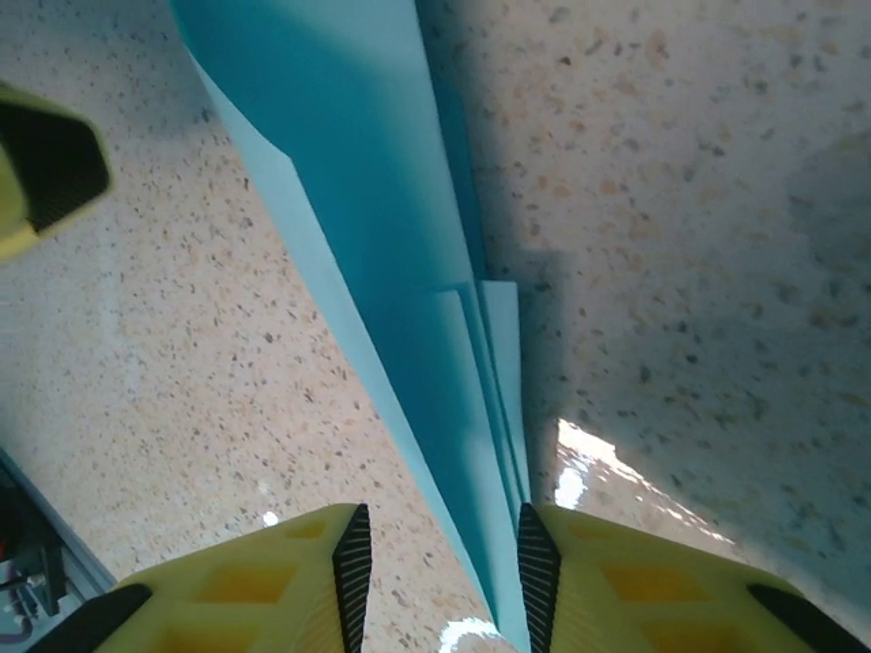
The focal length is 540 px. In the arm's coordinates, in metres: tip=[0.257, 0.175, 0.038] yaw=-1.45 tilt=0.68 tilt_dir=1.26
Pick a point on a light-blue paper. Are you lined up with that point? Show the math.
Light-blue paper: at (343, 82)
Spot straight below the gripper: (517, 474)
Offset right in the image: about -0.039 m
Offset up in the image: about 0.082 m
Image right, in the arm's axes = (cos(yaw), sin(yaw)) = (cos(-1.45), sin(-1.45)) = (0.121, -0.993)
Image up, in the arm's axes = (-sin(yaw), cos(yaw)) = (0.993, 0.121)
Move = offset right * image right + offset up * image up = -0.039 * (0.121, -0.993) + 0.082 * (0.993, 0.121) = (0.077, 0.049) m
New position = tip + move = (0.257, 0.175) + (0.077, 0.049) = (0.334, 0.224) m
Distance to move = sqrt(0.077^2 + 0.049^2) = 0.091 m
Lined up (within 0.02 m)? 0.091 >= 0.02, so no
